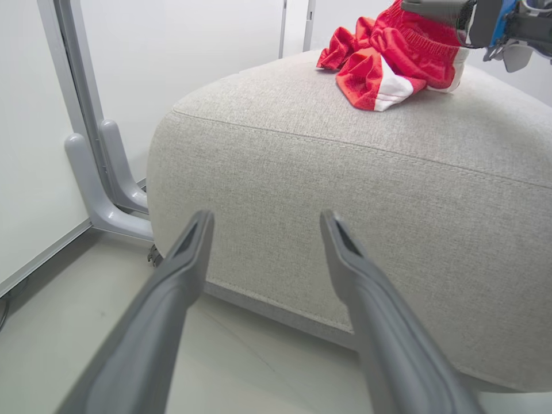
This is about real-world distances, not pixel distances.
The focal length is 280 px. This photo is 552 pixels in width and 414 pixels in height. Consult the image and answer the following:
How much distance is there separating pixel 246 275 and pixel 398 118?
24.4 centimetres

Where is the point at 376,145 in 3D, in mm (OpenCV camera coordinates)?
(90, -55, 252)

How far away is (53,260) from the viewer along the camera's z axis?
545 mm

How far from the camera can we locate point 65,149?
454 mm

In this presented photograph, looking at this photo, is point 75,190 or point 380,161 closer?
point 380,161

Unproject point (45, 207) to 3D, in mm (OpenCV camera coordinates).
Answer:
(-373, 1, 444)

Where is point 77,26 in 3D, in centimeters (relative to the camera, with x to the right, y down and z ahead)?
(-31.3, -28.6, 42.0)

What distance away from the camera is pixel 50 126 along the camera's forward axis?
0.420 m

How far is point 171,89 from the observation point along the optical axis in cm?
67.5

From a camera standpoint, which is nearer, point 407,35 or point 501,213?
point 501,213

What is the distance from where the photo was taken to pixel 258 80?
0.359m

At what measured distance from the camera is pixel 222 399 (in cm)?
37.7

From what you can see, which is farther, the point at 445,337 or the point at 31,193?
the point at 31,193

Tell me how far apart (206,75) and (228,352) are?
0.722 m

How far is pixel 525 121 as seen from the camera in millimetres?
274

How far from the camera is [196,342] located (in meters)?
0.439

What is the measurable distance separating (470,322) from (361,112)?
22.7cm

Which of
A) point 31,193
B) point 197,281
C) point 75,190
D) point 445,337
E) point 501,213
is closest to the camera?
point 197,281

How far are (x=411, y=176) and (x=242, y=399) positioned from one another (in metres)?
0.355

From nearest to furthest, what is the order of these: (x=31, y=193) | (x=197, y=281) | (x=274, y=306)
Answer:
(x=197, y=281) < (x=274, y=306) < (x=31, y=193)

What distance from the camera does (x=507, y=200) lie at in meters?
0.222

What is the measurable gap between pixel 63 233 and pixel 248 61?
2.819 feet

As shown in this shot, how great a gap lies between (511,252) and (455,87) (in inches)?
7.44
